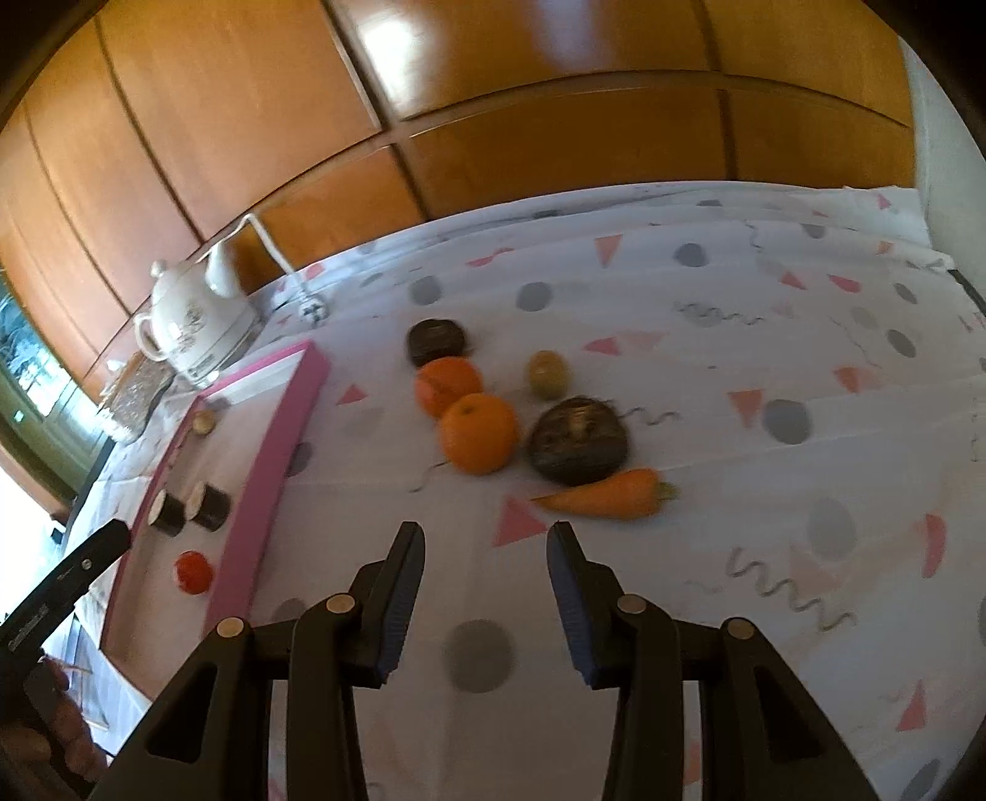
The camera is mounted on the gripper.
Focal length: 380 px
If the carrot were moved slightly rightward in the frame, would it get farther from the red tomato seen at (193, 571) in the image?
yes
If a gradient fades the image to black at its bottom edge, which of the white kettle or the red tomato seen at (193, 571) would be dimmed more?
the red tomato
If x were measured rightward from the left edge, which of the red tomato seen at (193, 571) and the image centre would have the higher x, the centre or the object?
the centre
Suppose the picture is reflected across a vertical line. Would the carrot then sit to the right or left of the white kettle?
left
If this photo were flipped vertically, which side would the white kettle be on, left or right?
left
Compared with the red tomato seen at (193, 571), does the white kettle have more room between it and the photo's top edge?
no
